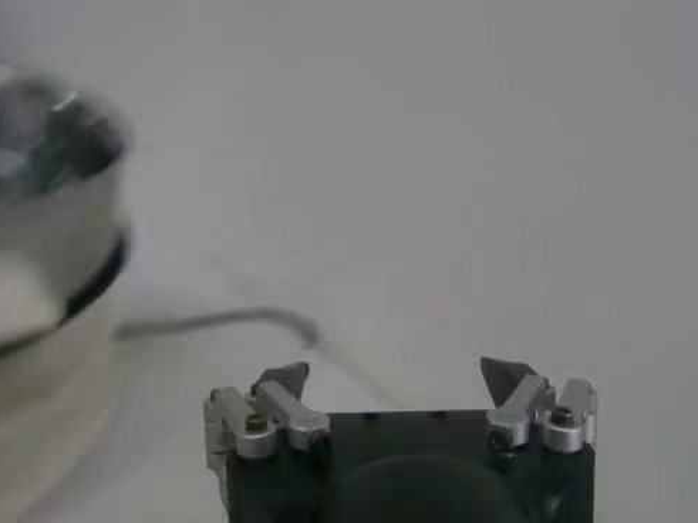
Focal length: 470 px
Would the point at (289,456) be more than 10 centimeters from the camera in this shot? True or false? True.
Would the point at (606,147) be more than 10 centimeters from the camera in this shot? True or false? True.
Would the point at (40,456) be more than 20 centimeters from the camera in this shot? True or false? True.
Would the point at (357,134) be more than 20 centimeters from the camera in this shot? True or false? True.
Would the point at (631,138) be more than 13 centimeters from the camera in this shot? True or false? True.
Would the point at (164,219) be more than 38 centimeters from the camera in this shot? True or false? True.
